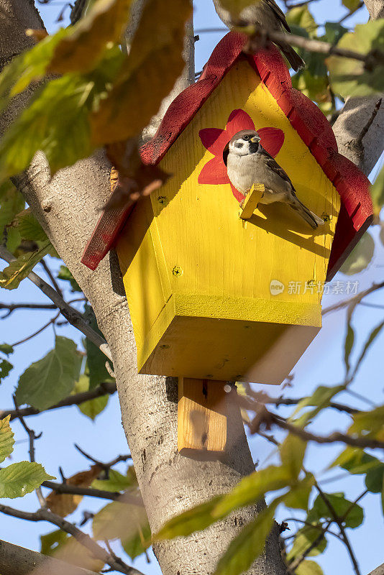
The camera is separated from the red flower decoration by 100.8 cm.
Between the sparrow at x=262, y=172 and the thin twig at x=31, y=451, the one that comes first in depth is the sparrow.
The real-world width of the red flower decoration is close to 9.3 cm.
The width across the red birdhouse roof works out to 23.3 cm.
